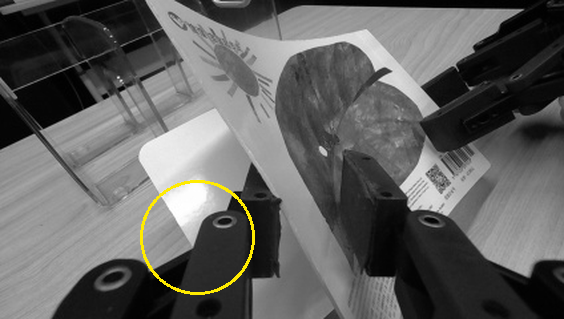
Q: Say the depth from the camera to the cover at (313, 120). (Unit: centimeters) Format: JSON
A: {"answer_cm": 13.5}
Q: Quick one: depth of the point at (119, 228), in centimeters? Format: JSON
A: {"answer_cm": 23.1}
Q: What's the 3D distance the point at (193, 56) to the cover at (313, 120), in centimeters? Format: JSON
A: {"answer_cm": 6.2}
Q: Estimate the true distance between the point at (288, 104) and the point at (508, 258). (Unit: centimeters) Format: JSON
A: {"answer_cm": 14.6}
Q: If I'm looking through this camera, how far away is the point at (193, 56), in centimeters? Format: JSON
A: {"answer_cm": 9.2}
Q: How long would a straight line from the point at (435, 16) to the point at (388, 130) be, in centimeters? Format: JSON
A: {"answer_cm": 37.8}
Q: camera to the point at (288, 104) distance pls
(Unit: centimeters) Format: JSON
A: {"answer_cm": 12.6}
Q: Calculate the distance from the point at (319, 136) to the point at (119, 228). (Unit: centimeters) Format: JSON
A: {"answer_cm": 19.1}
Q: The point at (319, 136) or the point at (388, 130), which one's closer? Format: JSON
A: {"answer": "point at (319, 136)"}
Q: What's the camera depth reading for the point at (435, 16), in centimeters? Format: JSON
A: {"answer_cm": 43.7}
